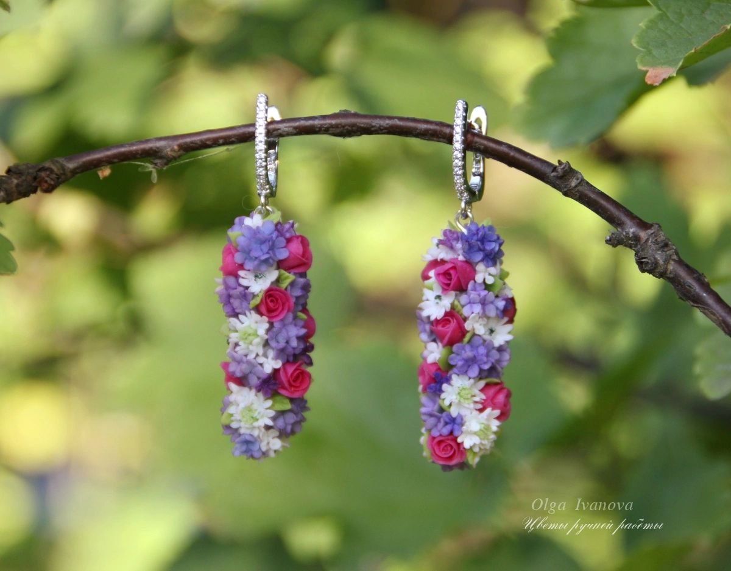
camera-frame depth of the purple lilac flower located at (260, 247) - 191 mm.
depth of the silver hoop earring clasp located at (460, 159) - 188 mm.
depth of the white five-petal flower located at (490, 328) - 194 mm.
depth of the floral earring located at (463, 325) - 193 mm.
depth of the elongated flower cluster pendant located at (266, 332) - 194 mm.
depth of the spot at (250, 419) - 196 mm.
